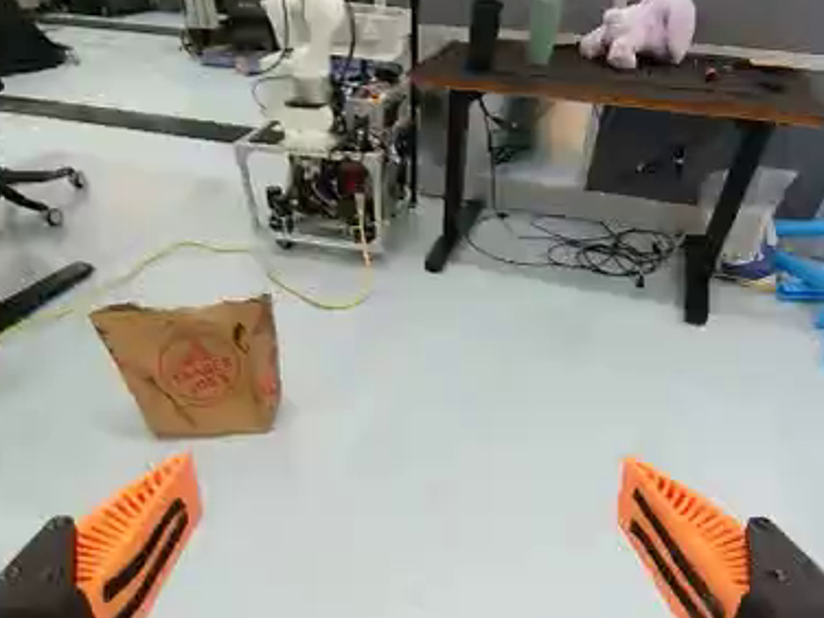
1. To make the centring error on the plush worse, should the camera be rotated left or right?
left
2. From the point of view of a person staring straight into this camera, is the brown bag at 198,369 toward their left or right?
right
